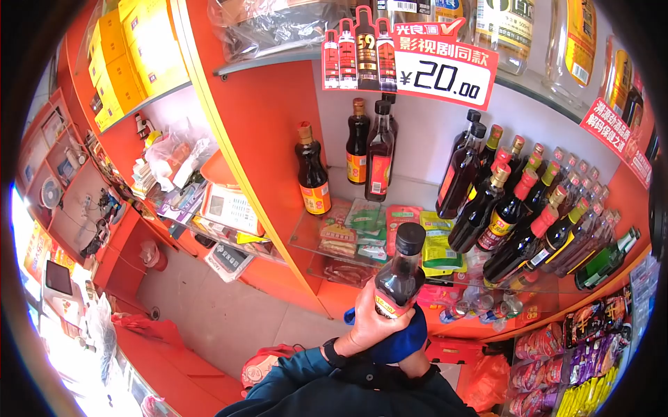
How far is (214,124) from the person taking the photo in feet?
0.77

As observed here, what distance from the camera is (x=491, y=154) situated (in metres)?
0.40

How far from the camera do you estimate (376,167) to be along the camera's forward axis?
466 mm

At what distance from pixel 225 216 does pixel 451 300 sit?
0.83 meters

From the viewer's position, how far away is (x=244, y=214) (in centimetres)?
49.8

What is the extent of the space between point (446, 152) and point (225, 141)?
496 millimetres

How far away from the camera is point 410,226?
214 mm

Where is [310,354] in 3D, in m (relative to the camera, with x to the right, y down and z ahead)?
(-0.056, 0.270, 0.328)

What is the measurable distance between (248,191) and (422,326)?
39.3cm

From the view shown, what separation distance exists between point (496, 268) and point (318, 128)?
55.5cm

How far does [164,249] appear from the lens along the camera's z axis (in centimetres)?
146.2

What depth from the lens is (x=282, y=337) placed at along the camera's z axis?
118.0 cm

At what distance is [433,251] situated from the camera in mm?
594

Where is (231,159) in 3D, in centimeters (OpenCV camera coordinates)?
(-16.2, -7.5, 28.4)

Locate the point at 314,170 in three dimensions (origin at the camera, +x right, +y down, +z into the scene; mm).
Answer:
(-55, -81, 439)

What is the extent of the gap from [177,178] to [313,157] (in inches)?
22.94

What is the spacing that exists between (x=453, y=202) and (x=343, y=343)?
1.297ft

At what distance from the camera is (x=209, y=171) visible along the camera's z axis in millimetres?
529
